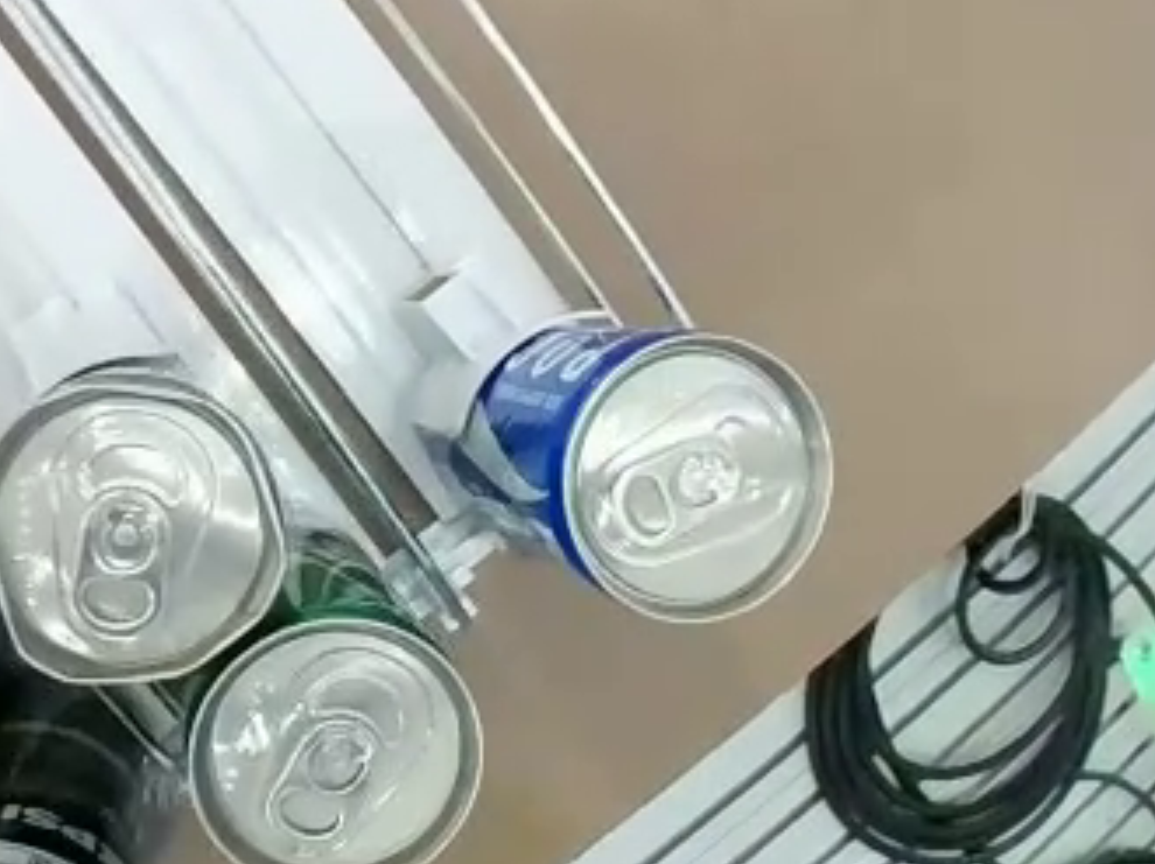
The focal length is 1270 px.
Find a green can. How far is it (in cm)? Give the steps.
Position in the image: (337, 725)
Edges: (204, 820), (431, 645)
Size in the image = sqrt((431 - 204)^2 + (820 - 645)^2) = 287 px
Actual size ≈ 4.9 cm
Distance = focal length * actual size / size in the image = 1270 * 4.9 / 287 = 21.7 cm
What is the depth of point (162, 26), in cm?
30.7
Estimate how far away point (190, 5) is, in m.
0.31
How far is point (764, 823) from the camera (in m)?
0.56
